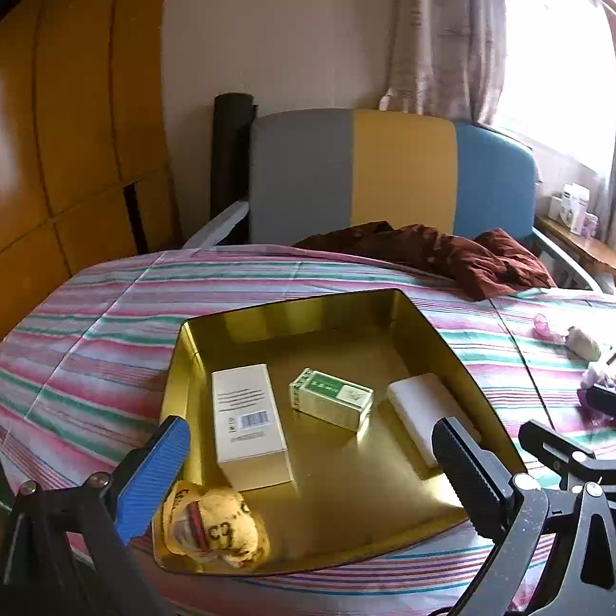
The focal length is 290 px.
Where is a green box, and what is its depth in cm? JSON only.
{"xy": [331, 399], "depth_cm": 25.6}
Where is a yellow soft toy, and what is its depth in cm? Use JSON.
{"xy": [212, 527], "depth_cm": 14.7}
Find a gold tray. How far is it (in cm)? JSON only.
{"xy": [312, 313], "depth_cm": 36.3}
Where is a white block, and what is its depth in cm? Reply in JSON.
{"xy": [426, 413], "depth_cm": 25.0}
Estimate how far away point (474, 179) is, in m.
0.83
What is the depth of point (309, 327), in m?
0.37
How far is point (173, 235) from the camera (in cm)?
127.6
